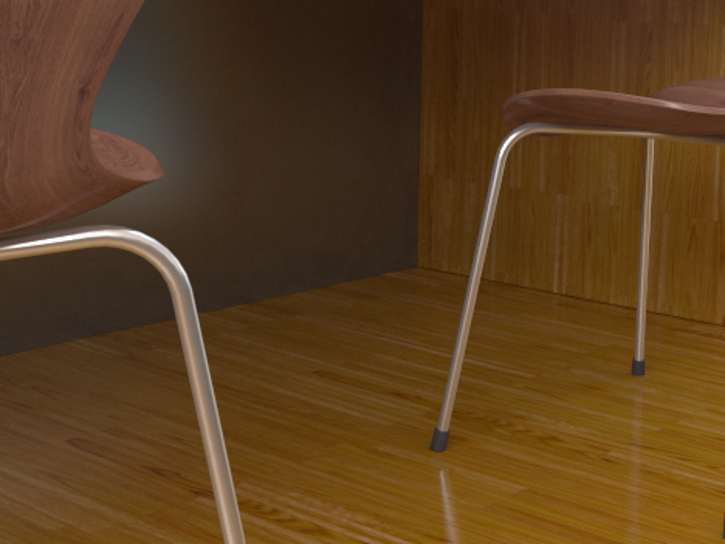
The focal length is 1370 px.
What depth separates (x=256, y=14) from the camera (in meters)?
2.10

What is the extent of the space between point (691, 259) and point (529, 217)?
314 mm

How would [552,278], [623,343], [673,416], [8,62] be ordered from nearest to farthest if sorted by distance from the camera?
[8,62]
[673,416]
[623,343]
[552,278]

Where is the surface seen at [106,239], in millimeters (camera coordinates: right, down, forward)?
(-139, -18, 765)

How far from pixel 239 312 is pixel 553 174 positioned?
1.83 feet

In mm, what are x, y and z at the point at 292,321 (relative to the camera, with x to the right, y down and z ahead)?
(-104, 73, 2072)

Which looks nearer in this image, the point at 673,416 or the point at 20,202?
the point at 20,202

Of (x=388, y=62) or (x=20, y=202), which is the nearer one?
(x=20, y=202)

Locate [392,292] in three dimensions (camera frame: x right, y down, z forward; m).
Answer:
(0.05, 0.03, 2.27)

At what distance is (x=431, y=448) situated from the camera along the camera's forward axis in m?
1.51

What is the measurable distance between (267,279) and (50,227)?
1.36 ft

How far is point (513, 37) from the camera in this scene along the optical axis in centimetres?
225

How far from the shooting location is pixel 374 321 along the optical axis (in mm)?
2077

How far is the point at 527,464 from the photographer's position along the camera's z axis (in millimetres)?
1467

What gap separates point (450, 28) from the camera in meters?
2.34

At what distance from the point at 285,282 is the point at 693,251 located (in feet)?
2.14

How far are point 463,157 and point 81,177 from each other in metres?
1.67

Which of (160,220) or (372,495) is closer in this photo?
(372,495)

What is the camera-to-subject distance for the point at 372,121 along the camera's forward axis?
7.64 feet

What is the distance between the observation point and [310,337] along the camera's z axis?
78.1 inches

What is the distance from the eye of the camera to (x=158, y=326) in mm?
2039

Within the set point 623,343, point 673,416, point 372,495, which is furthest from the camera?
point 623,343

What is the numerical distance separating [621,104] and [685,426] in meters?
0.46
